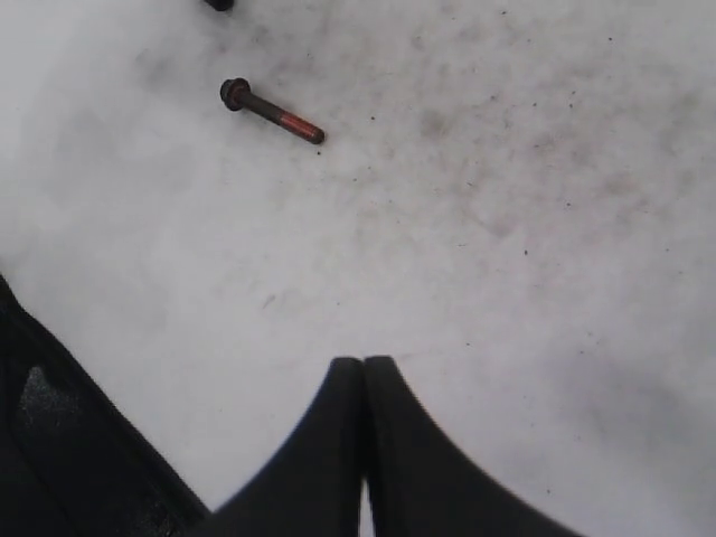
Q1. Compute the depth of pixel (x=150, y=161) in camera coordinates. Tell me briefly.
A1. It's about 37.3 cm away.

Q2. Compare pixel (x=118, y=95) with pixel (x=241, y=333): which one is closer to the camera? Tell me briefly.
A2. That would be pixel (x=241, y=333).

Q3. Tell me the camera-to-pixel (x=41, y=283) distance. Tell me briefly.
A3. About 40.6 cm.

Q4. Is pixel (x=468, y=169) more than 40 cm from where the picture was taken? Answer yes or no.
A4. No

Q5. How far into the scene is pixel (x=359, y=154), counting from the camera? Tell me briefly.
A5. I'd estimate 30.4 cm.

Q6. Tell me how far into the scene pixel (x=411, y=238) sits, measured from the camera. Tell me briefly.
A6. The camera is 28.5 cm from pixel (x=411, y=238).

